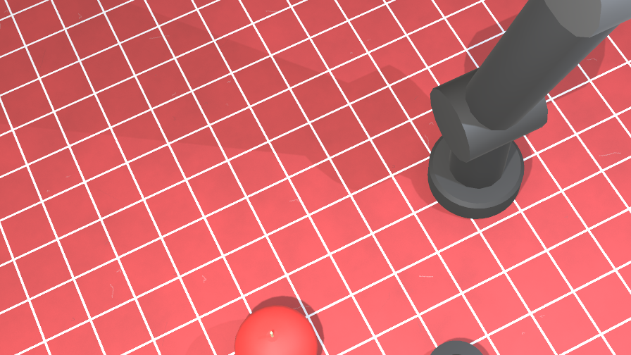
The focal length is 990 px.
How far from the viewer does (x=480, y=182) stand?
100.2cm

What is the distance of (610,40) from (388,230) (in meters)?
0.343

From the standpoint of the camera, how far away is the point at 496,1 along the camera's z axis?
1.155 m

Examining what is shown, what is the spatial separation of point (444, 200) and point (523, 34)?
348 mm

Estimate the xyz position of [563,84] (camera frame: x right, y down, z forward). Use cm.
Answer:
(27.5, -10.4, 110.2)

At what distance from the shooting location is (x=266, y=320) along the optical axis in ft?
3.051

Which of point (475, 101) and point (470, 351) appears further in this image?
point (470, 351)

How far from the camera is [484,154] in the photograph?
0.946 meters

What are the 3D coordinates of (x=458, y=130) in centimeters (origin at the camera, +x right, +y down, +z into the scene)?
(12.9, -4.2, 89.9)

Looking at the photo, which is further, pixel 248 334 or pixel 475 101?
pixel 248 334

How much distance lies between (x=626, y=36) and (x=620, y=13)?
1.942 ft

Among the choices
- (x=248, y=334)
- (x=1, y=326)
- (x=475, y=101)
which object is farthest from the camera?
(x=1, y=326)

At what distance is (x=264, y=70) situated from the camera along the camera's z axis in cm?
113.2

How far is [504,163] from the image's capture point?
0.989m

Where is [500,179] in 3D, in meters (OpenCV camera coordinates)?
(0.190, 0.002, 1.018)

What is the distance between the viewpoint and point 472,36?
1.135 meters

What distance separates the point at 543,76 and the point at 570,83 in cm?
39.0

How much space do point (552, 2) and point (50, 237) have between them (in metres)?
0.644

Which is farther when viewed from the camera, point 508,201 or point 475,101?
point 508,201

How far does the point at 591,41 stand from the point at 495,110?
0.187 meters

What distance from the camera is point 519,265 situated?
1.014 m

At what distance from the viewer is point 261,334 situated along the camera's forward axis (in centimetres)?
92.3

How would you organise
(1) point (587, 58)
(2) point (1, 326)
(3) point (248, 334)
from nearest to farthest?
1. (3) point (248, 334)
2. (2) point (1, 326)
3. (1) point (587, 58)
